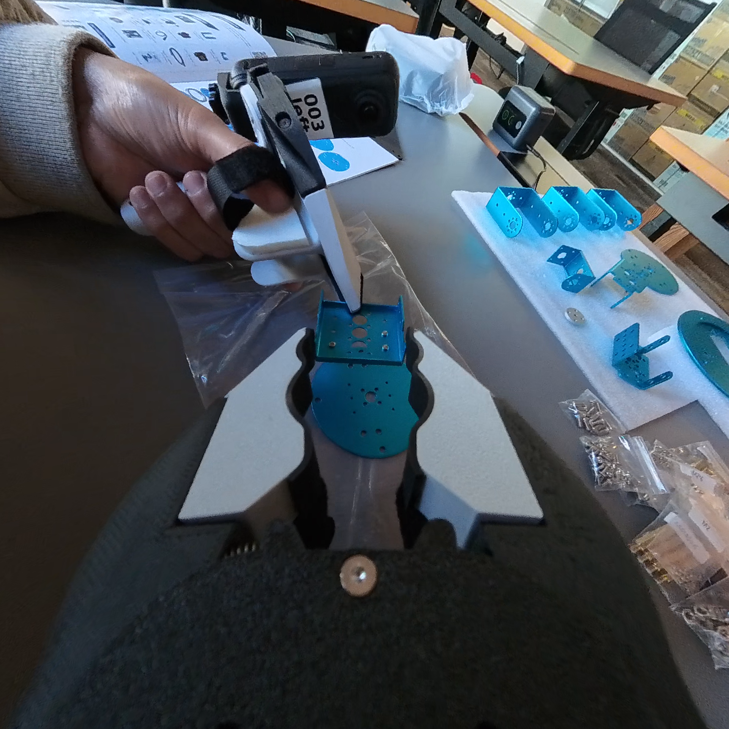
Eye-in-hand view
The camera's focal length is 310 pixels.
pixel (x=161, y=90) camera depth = 16.5 cm.
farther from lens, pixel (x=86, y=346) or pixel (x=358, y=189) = Pixel (x=358, y=189).
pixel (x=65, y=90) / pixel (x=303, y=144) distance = 12.7 cm.
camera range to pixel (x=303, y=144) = 15.7 cm.
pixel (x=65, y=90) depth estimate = 15.8 cm.
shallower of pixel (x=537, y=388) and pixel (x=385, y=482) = Pixel (x=385, y=482).
